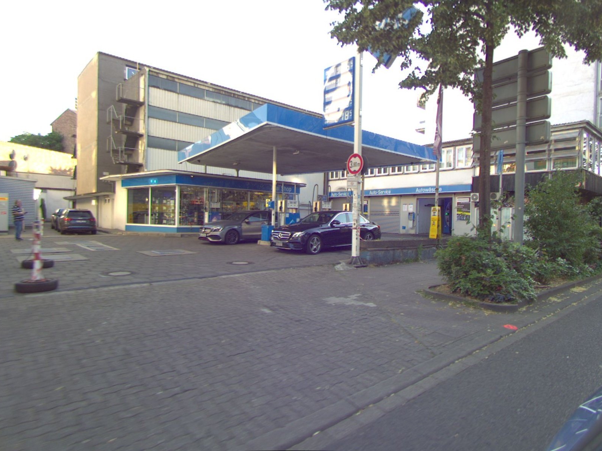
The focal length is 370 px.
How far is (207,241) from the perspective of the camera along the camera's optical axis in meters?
16.2

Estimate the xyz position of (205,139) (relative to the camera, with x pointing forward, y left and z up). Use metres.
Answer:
(16.87, 4.36, 3.77)

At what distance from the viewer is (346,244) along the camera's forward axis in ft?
44.6

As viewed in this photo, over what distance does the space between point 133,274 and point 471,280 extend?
6859 mm

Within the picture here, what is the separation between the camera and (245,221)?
52.1 feet

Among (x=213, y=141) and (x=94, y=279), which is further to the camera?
(x=213, y=141)

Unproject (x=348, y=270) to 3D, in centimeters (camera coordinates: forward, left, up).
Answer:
(979, -124, -113)

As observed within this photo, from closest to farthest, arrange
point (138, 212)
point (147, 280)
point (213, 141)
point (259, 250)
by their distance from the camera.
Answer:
point (147, 280), point (259, 250), point (213, 141), point (138, 212)

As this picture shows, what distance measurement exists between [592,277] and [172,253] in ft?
38.4

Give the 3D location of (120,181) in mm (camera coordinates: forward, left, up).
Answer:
(23961, 11749, 2739)

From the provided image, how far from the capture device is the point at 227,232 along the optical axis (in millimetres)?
15375

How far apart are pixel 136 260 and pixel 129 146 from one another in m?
20.0

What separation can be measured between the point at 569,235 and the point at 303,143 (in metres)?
9.52

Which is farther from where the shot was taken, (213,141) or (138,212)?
(138,212)

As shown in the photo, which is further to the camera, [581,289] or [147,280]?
[581,289]

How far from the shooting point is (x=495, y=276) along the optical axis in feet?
21.8

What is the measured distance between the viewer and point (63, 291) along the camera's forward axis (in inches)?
244

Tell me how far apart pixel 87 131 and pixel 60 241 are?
19.7 meters

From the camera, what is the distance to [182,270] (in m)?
8.68

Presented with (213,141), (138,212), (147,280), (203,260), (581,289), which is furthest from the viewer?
(138,212)

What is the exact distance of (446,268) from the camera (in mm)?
7569

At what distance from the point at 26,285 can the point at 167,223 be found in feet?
50.6

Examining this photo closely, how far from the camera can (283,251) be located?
1294 cm
